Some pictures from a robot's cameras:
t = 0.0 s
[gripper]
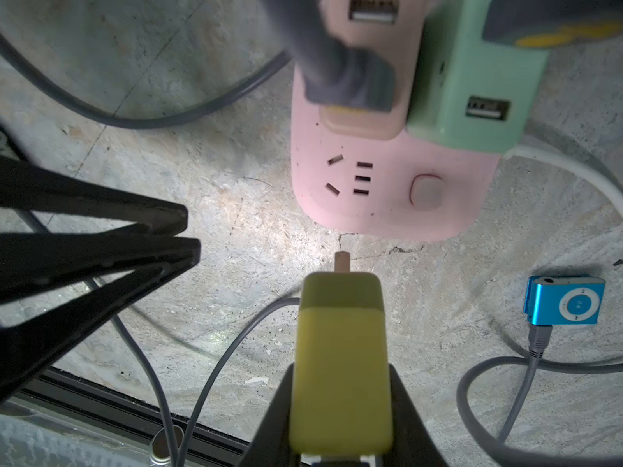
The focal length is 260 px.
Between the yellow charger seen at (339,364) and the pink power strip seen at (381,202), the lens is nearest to the yellow charger.
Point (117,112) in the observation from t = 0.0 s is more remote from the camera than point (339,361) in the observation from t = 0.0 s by ten centimetres.
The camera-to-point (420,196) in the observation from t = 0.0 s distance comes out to twelve centimetres.
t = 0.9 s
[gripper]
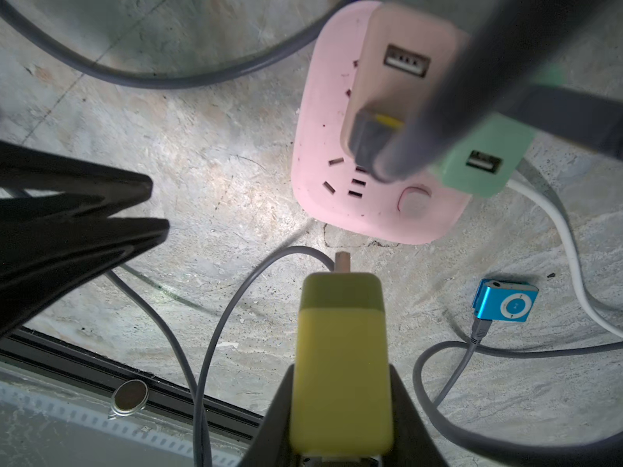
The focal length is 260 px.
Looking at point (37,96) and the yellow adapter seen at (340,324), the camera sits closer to the yellow adapter seen at (340,324).
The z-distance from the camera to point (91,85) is sixteen centimetres.
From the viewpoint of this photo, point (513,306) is nineteen centimetres away.
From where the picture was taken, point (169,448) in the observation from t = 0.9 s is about thirty-five centimetres away.
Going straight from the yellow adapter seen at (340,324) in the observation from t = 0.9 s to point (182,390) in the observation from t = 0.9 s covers twenty-nine centimetres.
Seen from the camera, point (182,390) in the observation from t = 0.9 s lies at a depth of twenty-nine centimetres.
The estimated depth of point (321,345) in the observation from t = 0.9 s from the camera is seven centimetres.
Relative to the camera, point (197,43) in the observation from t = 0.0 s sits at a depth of fourteen centimetres.
